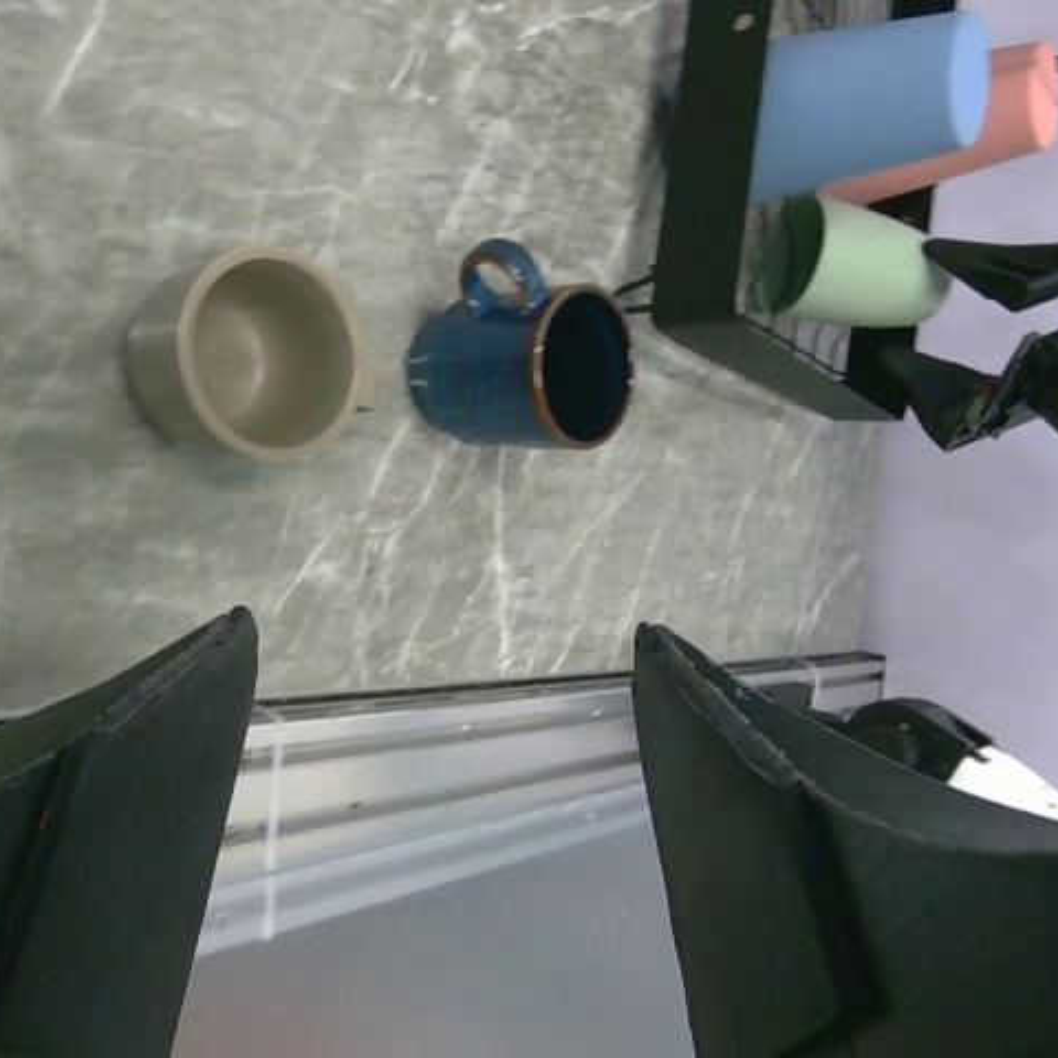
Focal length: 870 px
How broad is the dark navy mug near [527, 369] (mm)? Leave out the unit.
86
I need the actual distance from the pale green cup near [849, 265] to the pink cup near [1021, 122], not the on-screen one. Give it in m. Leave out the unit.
0.12
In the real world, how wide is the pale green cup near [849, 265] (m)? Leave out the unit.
0.07
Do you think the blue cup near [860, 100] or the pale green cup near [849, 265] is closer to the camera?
blue cup
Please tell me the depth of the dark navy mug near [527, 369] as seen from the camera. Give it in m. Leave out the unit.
0.32
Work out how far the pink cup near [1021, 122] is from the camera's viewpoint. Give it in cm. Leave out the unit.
50
